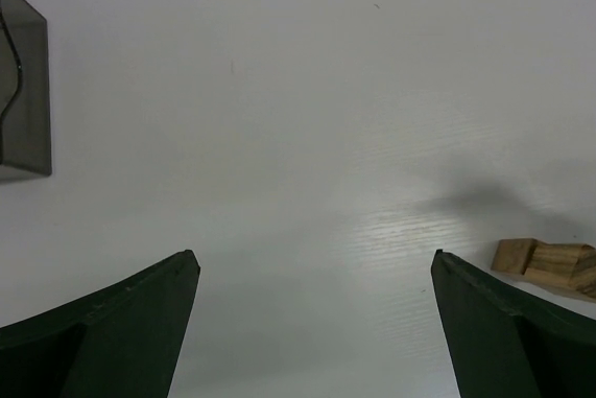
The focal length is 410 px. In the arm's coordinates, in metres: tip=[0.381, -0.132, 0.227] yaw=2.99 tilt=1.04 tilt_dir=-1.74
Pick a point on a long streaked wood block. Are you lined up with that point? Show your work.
Long streaked wood block: at (576, 271)
Spot straight below the gripper: (316, 269)
Gap right in the image: about 0.162 m
Gap up in the image: about -0.005 m
Image right, in the arm's axes = (cos(yaw), sin(yaw)) = (cos(2.99), sin(2.99)) = (-0.989, 0.151)
Image up, in the arm's axes = (-sin(yaw), cos(yaw)) = (-0.151, -0.989)
Move = gap right * image right + gap up * image up = 0.162 * (-0.989, 0.151) + (-0.005) * (-0.151, -0.989) = (-0.159, 0.029) m
Target = tip + move = (0.381, -0.132) + (-0.159, 0.029) = (0.222, -0.103) m
Length of the move = sqrt((-0.159)^2 + 0.029^2) = 0.162 m
Lined up (within 0.02 m)? 0.162 >= 0.02, so no
